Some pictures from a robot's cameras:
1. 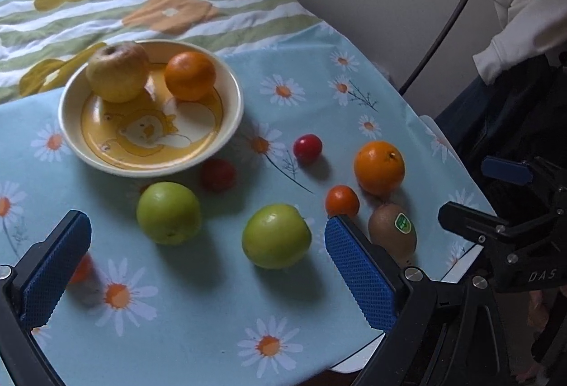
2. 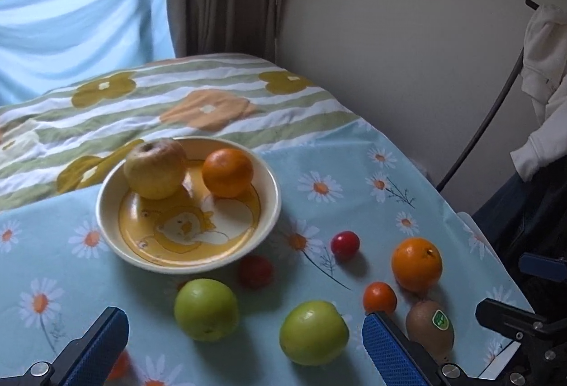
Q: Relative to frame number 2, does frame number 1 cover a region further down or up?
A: down
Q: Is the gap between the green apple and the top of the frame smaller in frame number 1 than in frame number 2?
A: yes
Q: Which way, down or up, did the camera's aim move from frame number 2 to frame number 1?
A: down
